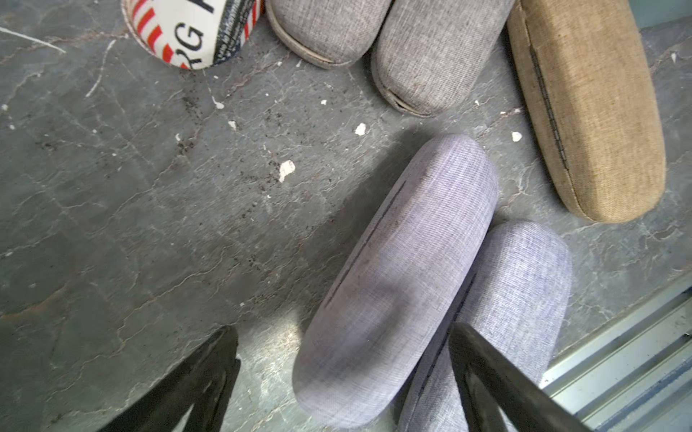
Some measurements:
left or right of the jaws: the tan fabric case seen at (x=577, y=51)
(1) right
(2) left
1
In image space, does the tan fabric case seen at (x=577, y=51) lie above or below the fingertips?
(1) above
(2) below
1
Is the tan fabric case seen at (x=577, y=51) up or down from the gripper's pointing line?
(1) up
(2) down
1
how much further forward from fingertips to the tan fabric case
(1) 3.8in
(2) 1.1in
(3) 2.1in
1
